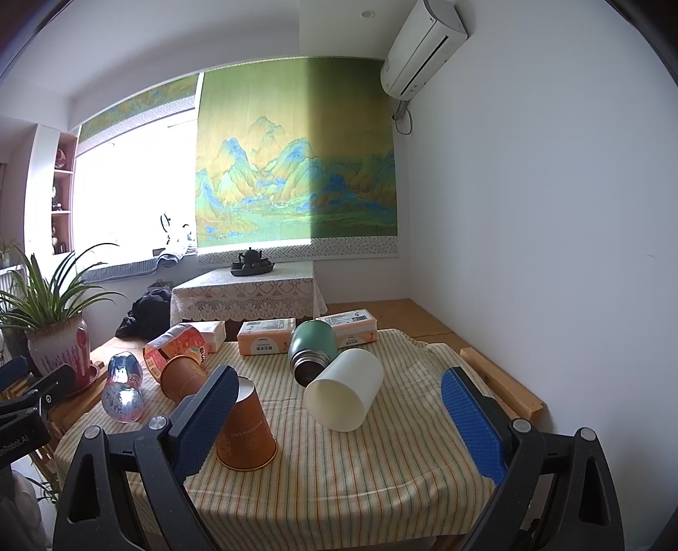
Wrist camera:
<question>For this image, determine the depth of the spot at pixel <258, 239>.
Options: 1.14m | 1.83m</question>
<answer>1.83m</answer>
<question>For this image, determine the depth of the upside-down orange paper cup seen at <247, 430>.
Options: 0.05m | 0.02m | 0.21m | 0.10m</question>
<answer>0.21m</answer>
<question>For this image, determine the depth of the tipped white plastic cup seen at <344, 390>.
Options: 0.61m | 0.40m | 0.26m | 0.17m</question>
<answer>0.26m</answer>
<question>For this image, determine the depth of the spot at pixel <337, 82>.
Options: 0.91m | 1.63m</question>
<answer>1.63m</answer>
<question>For this image, determine the depth of the spot at pixel <467, 468>.
Options: 0.06m | 0.18m | 0.11m | 0.32m</question>
<answer>0.18m</answer>
<question>For this image, determine the depth of the spot at pixel <429, 138>.
Options: 1.40m | 5.40m | 2.75m | 0.71m</question>
<answer>1.40m</answer>
